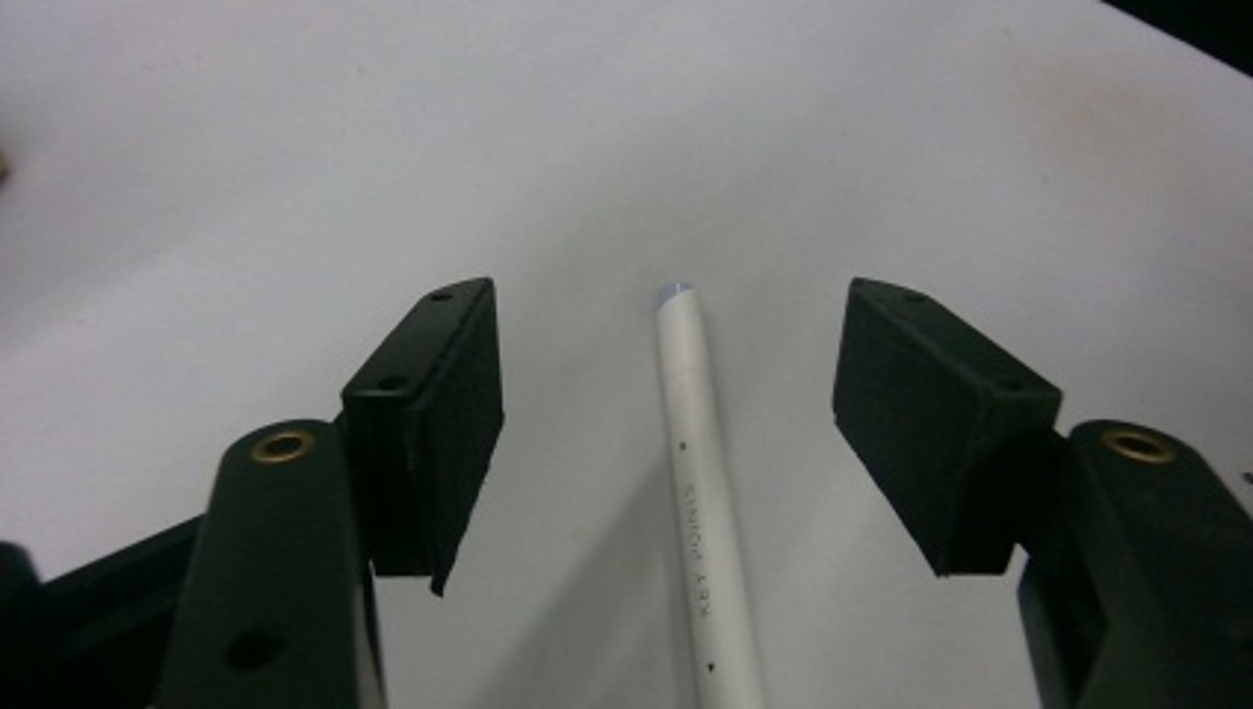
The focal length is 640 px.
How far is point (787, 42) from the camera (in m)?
0.25
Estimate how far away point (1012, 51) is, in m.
0.27
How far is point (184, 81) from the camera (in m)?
0.20
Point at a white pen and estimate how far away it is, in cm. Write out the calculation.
Pixel: (707, 488)
Opposite edges: (678, 502), (730, 494)
Size in the image = √((730 − 678)² + (502 − 494)²) = 53 px
Physical size ≈ 1.2 cm
Depth = focal length × physical size ÷ size in the image = 640 × 1.2 ÷ 53 = 14.5 cm
